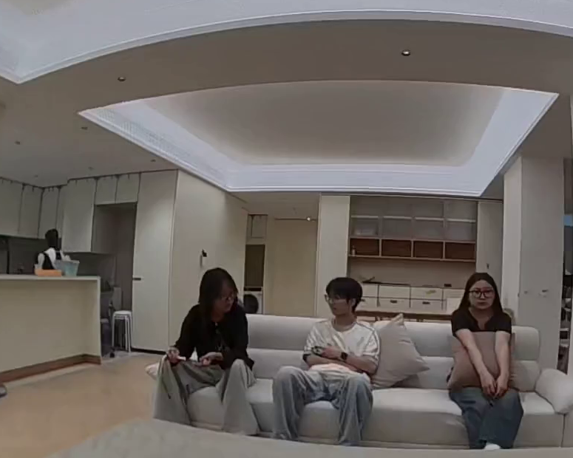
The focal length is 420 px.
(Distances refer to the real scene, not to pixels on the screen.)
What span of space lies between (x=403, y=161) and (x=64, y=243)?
5032mm

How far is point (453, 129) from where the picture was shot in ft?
13.761

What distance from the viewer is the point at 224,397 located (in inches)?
88.53

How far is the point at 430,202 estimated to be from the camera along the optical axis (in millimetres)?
5874

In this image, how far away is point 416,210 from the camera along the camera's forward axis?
591.2cm

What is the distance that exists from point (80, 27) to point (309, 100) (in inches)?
84.97

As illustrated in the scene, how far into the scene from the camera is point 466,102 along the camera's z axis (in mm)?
3496

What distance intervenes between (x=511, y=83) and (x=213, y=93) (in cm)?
260.1

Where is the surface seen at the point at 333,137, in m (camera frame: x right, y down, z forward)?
(0.509, -1.082, 4.880)

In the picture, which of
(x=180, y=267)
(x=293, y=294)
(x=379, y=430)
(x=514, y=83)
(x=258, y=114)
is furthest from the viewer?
(x=293, y=294)

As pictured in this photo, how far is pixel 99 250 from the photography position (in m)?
5.860

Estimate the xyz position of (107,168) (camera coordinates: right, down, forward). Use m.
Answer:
(-2.428, -0.853, 5.451)

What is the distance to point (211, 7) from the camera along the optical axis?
2.310 metres

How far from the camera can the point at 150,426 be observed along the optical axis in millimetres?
1384

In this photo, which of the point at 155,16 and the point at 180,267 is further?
the point at 180,267

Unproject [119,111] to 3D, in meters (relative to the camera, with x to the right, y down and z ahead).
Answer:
(-1.675, -1.171, 3.947)

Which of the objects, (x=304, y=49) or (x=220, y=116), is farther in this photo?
(x=220, y=116)

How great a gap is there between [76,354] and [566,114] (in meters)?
5.219

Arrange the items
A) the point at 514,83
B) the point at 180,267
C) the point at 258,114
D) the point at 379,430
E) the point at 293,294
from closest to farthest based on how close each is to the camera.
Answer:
the point at 379,430
the point at 514,83
the point at 258,114
the point at 180,267
the point at 293,294

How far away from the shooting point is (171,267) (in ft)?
17.425

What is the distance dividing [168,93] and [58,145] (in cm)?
202.3

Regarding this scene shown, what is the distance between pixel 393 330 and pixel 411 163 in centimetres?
353.6

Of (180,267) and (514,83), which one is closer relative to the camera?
(514,83)
